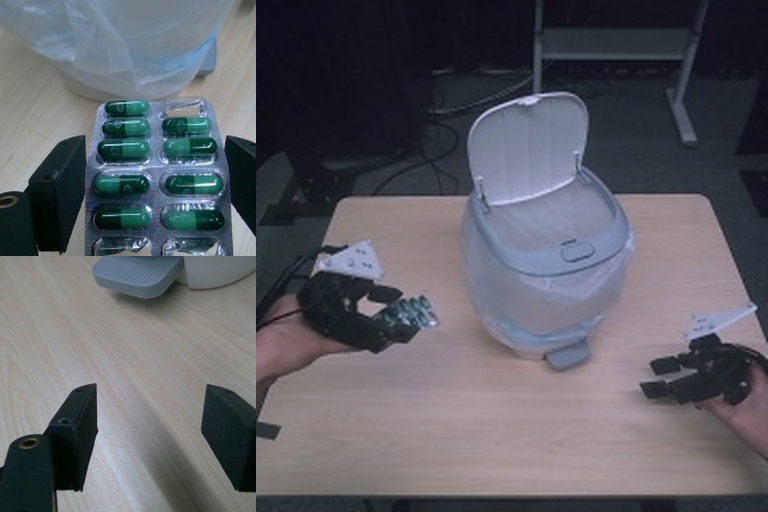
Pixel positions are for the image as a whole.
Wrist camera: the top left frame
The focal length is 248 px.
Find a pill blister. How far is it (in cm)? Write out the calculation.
Location: (157, 188)
Endpoints: (86, 185), (229, 185)
Apparent span = 229 - 86 = 143 px
Real span: about 5.0 cm
Depth = focal length * real span / apparent span = 248 * 5.0 / 143 = 8.7 cm
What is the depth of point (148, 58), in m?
0.21
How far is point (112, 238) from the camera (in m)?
0.08
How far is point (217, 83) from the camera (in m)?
0.34
